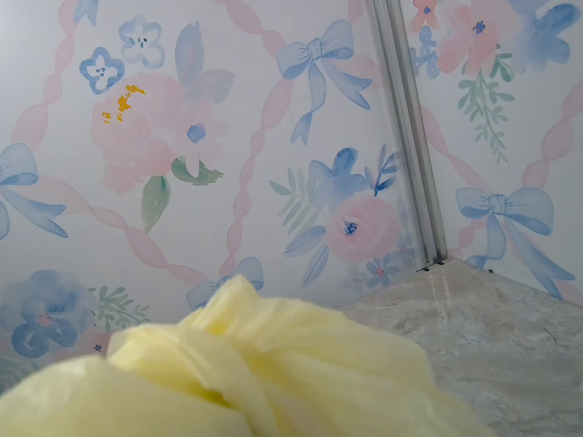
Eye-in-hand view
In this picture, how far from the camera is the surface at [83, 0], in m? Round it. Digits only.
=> 0.42
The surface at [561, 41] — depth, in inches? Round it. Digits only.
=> 18
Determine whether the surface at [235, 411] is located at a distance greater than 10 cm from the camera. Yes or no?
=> No
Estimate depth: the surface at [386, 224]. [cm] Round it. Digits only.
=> 71
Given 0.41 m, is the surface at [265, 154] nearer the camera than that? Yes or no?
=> No
